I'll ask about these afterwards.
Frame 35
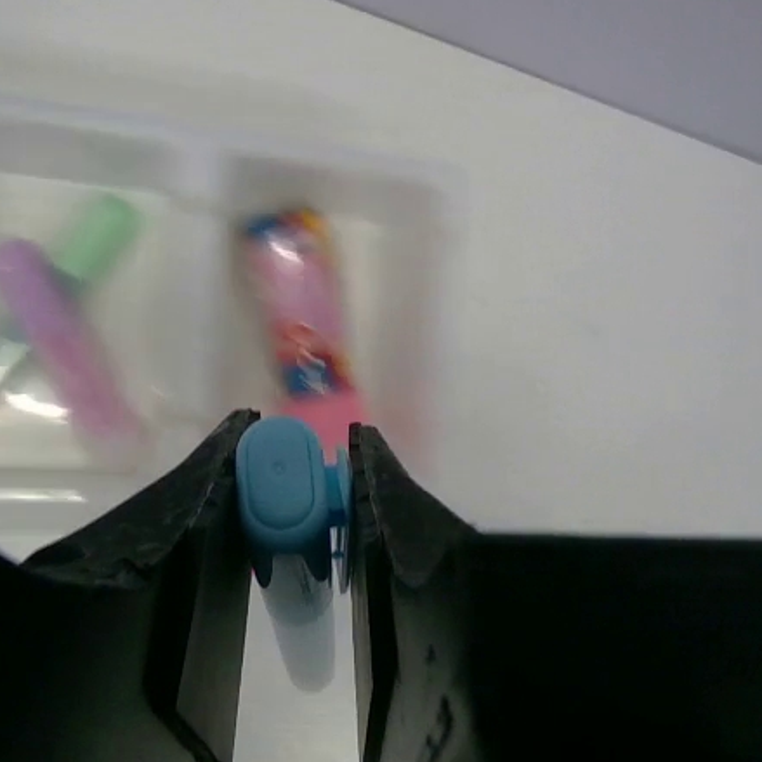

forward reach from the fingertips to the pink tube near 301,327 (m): 0.140
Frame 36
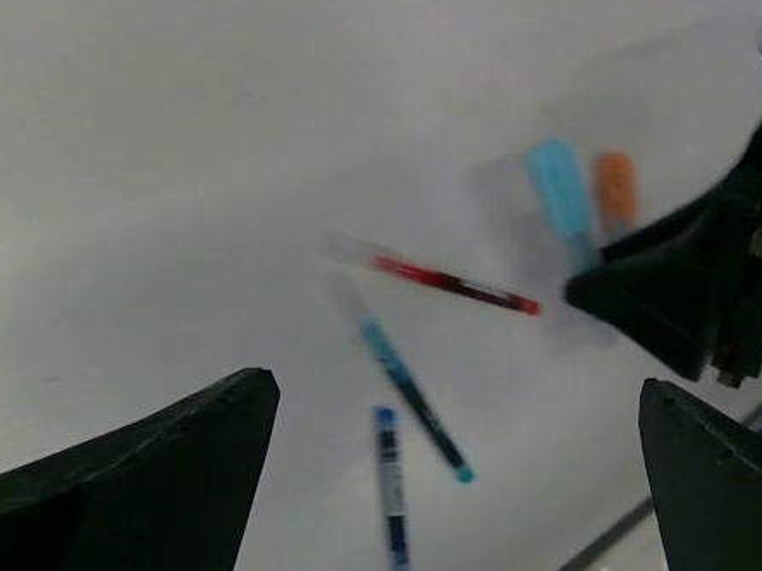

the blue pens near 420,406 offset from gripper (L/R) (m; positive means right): -0.028
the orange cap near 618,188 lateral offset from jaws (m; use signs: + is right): +0.095
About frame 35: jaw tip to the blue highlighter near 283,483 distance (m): 0.040
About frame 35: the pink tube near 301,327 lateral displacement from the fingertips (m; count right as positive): -0.010
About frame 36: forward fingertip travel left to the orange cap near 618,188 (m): 0.267
